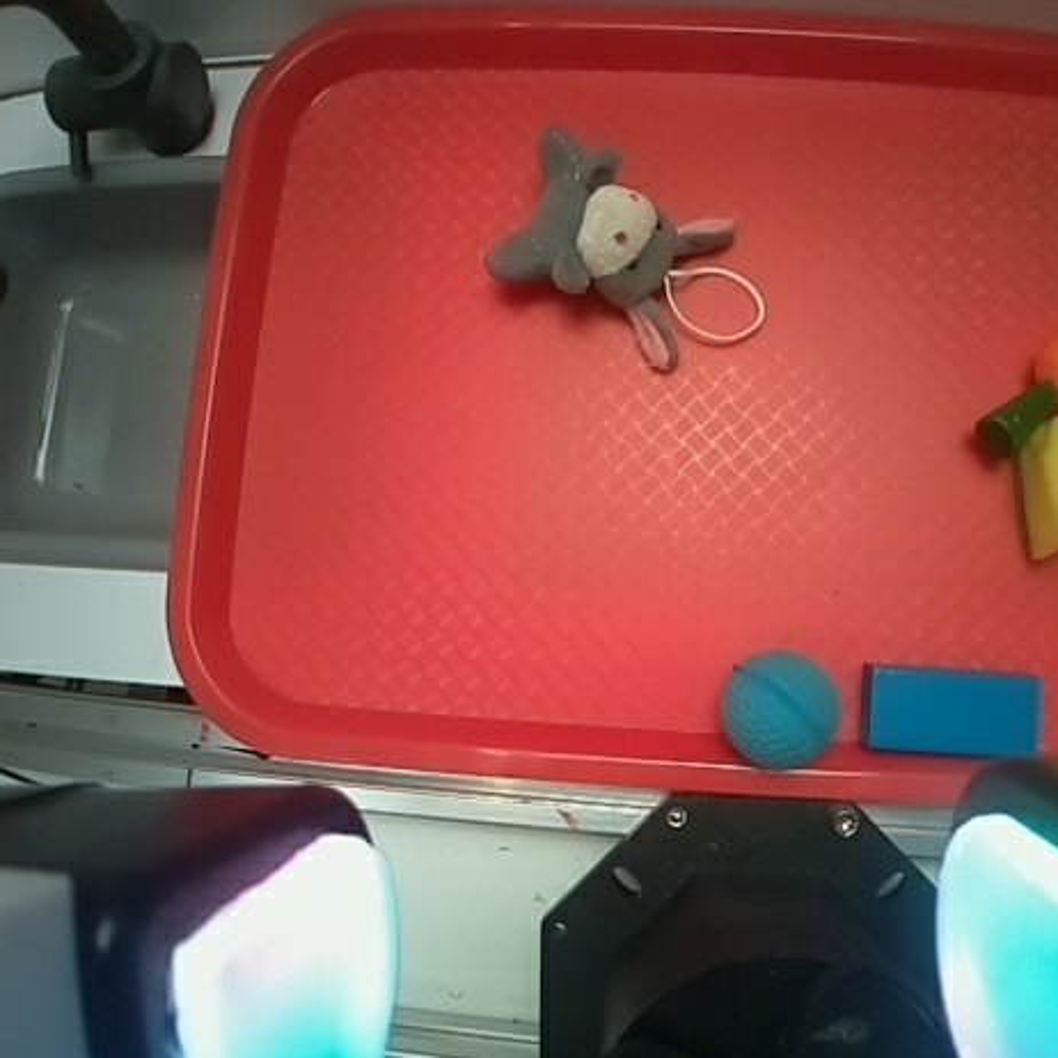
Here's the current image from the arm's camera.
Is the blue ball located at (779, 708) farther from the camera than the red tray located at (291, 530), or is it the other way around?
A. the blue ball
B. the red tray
B.
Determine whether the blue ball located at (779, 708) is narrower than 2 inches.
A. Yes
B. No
A.
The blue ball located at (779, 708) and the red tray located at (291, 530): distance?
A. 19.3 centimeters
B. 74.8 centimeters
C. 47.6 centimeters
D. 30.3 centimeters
A.
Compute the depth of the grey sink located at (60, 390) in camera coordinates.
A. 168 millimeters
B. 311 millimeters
B.
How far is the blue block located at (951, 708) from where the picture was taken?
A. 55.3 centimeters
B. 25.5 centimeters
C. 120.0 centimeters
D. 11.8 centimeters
B.
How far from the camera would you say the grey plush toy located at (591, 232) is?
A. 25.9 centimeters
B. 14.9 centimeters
A.
